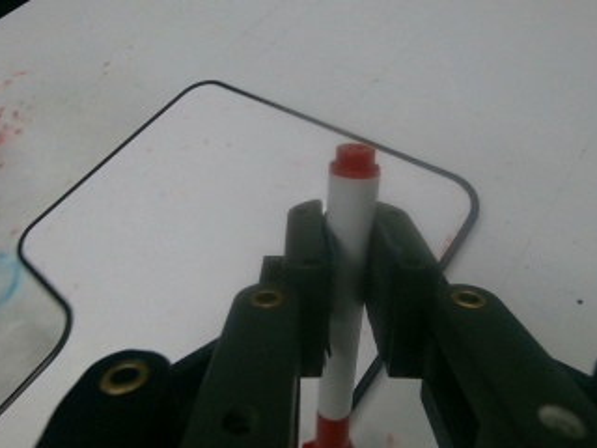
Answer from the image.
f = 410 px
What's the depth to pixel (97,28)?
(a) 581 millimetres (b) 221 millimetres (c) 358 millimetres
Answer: c
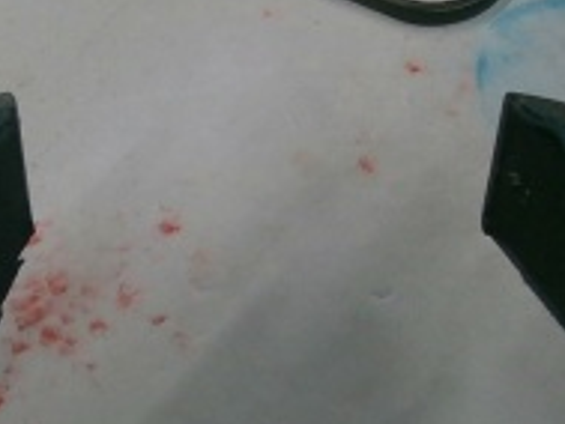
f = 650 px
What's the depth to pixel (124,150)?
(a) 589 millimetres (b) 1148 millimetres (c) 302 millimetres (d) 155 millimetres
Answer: d
